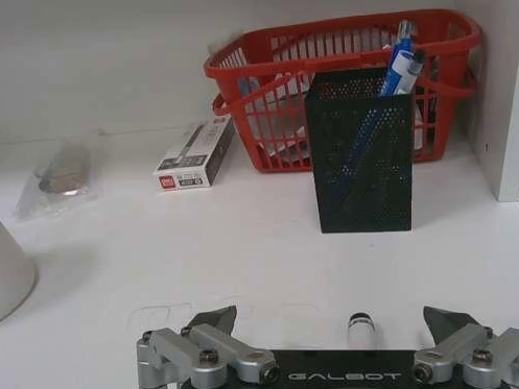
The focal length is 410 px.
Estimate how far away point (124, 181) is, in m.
0.463
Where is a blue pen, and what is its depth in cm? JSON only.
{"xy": [402, 64], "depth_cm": 25.8}
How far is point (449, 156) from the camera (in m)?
0.408
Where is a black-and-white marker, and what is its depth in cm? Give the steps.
Location: (360, 330)
Edges: (347, 331), (376, 331)
Span in the image = 376 − 347 = 29 px
True span ≈ 1.7 cm
Depth = focal length × true span ÷ span in the image = 410 × 1.7 ÷ 29 = 24.0 cm
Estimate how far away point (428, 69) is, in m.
0.339
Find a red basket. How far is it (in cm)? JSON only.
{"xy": [347, 64], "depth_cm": 32.8}
